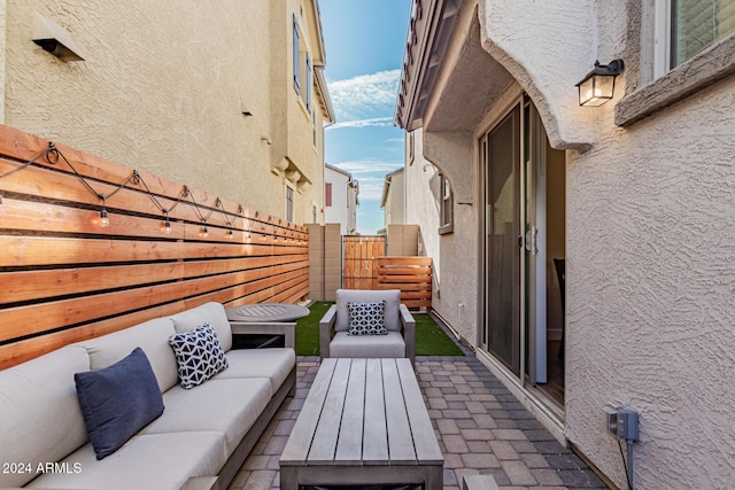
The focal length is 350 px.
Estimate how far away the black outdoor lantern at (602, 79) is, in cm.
190.2
